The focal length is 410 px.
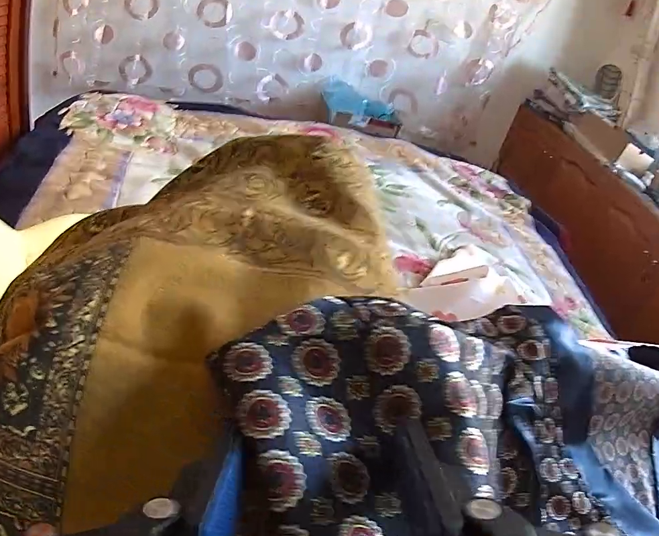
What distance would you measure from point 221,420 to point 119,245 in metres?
0.07

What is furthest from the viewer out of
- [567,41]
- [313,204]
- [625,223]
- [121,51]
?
[567,41]

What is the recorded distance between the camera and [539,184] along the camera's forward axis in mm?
1685

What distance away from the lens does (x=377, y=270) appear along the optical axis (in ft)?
0.56

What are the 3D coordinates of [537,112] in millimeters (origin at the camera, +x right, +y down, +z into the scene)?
(988, -780, 1721)

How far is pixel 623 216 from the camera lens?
1.24m

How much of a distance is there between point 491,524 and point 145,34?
1.83 m

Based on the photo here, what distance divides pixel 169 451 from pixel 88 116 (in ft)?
3.17

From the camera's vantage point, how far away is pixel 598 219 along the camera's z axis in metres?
1.35

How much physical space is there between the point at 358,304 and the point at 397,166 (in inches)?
39.77

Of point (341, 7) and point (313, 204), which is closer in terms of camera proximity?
point (313, 204)

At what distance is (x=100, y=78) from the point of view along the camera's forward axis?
1.44 meters

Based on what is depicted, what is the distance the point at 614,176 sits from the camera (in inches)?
50.47

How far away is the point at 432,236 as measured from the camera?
2.763 ft

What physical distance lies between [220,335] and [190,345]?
10 mm

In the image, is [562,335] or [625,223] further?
[625,223]

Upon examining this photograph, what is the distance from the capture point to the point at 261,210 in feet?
0.55

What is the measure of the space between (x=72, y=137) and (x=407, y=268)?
0.73 m

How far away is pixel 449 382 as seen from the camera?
11.1 cm

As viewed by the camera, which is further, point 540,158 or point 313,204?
point 540,158

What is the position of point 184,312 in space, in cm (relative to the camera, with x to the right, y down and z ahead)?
(-4.6, 1.3, 12.6)

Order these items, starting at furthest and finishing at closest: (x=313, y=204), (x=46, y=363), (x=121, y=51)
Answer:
(x=121, y=51), (x=313, y=204), (x=46, y=363)

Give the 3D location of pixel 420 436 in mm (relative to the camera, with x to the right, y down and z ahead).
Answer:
(23, 42, 98)
